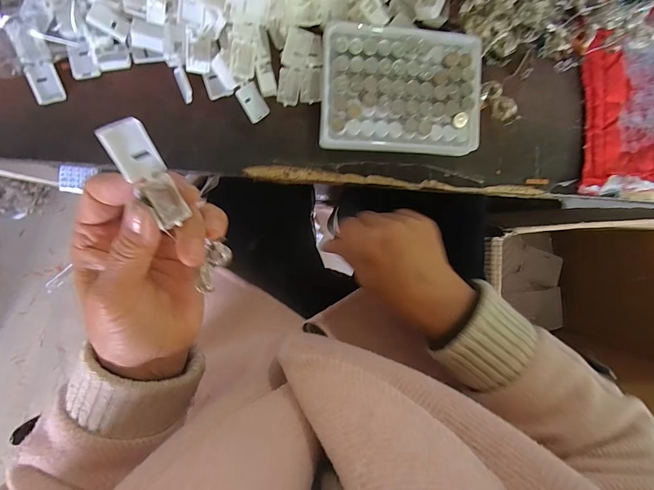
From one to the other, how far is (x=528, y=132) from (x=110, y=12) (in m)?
0.365

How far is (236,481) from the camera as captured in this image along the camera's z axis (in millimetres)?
184

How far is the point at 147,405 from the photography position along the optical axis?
234 millimetres

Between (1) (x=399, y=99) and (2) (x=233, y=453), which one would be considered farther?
(1) (x=399, y=99)

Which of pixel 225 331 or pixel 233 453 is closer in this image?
pixel 233 453

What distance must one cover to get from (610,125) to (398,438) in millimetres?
349

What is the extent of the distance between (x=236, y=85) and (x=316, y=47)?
0.074 meters

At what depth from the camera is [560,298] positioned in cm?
100.3

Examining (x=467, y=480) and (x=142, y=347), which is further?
(x=142, y=347)

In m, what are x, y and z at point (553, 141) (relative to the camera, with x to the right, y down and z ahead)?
(0.212, -0.097, 0.338)

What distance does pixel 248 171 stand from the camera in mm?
307

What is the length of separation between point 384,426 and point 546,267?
1008 mm

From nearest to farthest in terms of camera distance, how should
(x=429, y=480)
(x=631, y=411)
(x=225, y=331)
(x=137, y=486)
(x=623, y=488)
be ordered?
1. (x=429, y=480)
2. (x=137, y=486)
3. (x=623, y=488)
4. (x=631, y=411)
5. (x=225, y=331)

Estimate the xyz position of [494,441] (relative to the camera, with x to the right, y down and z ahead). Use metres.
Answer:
(0.090, 0.105, 0.193)

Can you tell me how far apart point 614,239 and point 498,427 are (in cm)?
89.7

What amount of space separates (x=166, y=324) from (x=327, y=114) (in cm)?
19.4

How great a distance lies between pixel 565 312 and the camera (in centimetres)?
102.9

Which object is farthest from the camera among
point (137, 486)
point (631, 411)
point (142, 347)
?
point (631, 411)

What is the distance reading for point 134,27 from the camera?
0.905 ft

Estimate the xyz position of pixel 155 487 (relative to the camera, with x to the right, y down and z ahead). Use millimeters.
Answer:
(-89, 126, 187)

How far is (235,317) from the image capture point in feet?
1.368

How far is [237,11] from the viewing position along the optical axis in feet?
0.864

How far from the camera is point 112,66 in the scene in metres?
0.286
